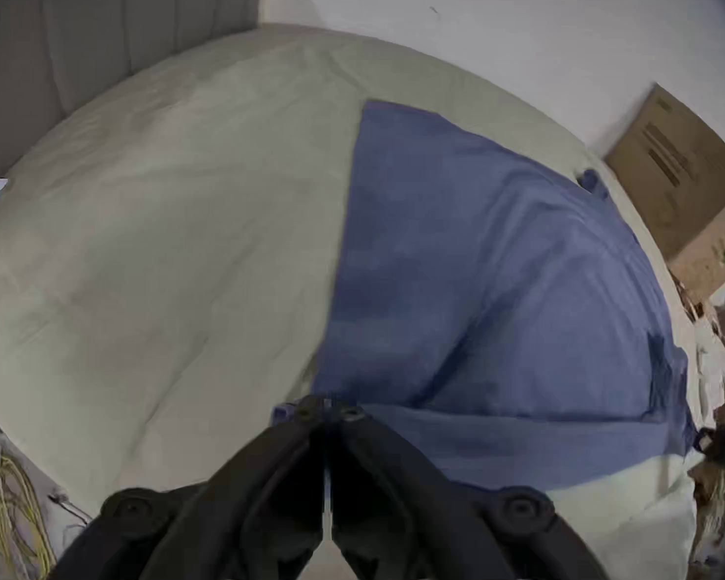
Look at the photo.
- Camera distance of point column 488, row 245?
- Roughly 23.4 centimeters
- distance camera point column 472, row 206
- Roughly 25.6 centimeters
- Is point column 445, row 149 at less than 50 centimeters from the camera?
- Yes
- How far is point column 107, row 340 from me, looking through this camera?
- Roughly 11.4 centimeters
- what depth is point column 239, row 366 at
- Roughly 13.5 centimeters
- Tell me the distance between the camera and point column 400, row 398.
- Roughly 15.3 centimeters
- For this image, determine the depth of point column 258, row 407.
- Roughly 12.8 centimeters
